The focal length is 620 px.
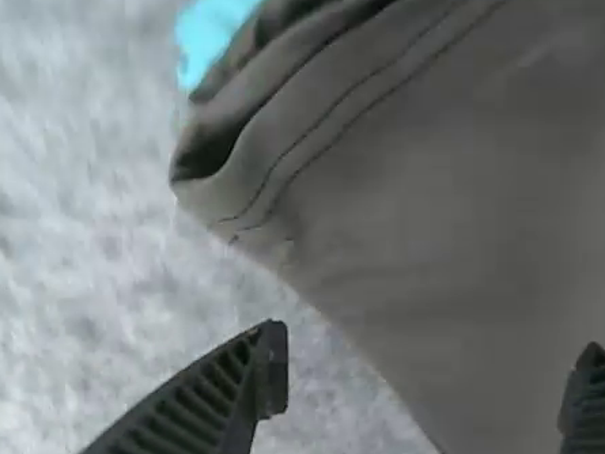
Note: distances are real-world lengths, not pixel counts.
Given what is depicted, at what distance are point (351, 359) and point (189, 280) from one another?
66 millimetres

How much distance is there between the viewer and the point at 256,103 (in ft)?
0.619

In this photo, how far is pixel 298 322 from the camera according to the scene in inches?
8.87

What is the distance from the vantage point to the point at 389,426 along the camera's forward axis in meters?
0.239

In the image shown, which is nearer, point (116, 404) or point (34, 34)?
point (34, 34)

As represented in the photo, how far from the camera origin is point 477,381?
21.8 cm

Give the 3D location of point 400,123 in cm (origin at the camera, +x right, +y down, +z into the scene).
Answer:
(3.0, -3.2, 18.8)

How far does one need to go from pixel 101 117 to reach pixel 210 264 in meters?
0.061

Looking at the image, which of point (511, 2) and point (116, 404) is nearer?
point (511, 2)

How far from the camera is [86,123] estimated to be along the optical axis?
20.3 centimetres

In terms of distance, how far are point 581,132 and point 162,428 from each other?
0.487ft

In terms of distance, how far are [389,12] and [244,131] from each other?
5.5 cm

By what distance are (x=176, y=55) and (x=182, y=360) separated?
0.369ft

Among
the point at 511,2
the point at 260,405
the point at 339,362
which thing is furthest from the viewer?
the point at 339,362

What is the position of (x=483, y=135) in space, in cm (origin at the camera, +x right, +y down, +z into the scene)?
(5.5, -2.8, 18.7)

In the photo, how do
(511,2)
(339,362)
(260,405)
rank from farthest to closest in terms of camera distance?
(339,362) > (511,2) > (260,405)

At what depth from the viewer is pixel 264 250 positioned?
0.682 ft

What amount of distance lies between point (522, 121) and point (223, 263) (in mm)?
109

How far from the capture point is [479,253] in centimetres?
20.0

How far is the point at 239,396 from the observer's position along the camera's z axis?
0.356 feet

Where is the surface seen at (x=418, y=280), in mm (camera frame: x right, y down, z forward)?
(39, 18, 206)

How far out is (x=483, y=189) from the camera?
0.192m
